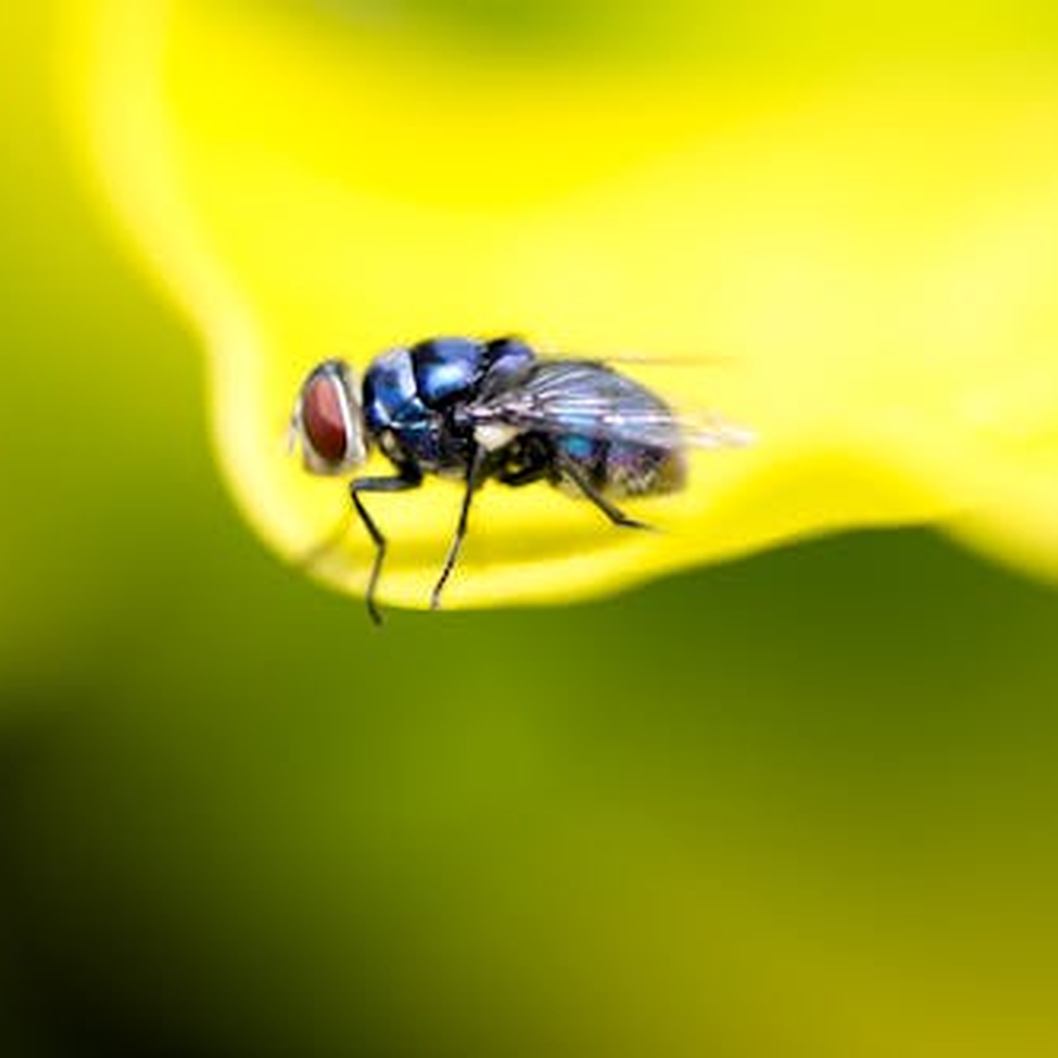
How far from the point at 837,824 is the fly at 494,430?
About 0.012 meters
How far from the camera would you say the fly at 494,430 is?
About 0.103 meters
How much distance separates the camera from the point at 239,802?
About 0.102 meters
How far is the point at 220,659 from where the picture was taken?
About 0.103 meters
Does the point at 999,700 fall at a range of less than 0.2 meters from the camera? (Y/N)
Y
How far from the camera would you say the point at 837,824 is?
About 0.101 meters
